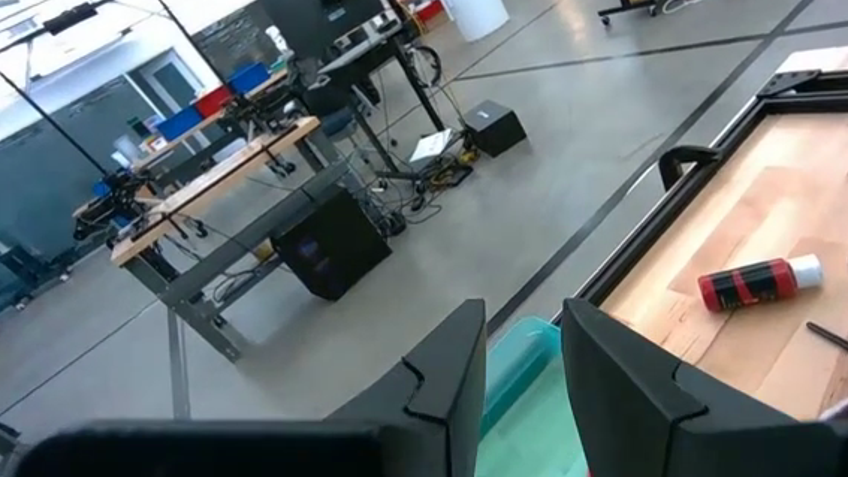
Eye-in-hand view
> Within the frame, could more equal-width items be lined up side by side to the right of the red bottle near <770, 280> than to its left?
no
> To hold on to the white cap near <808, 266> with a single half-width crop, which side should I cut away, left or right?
left
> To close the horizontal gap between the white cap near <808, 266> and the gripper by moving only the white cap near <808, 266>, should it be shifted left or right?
left
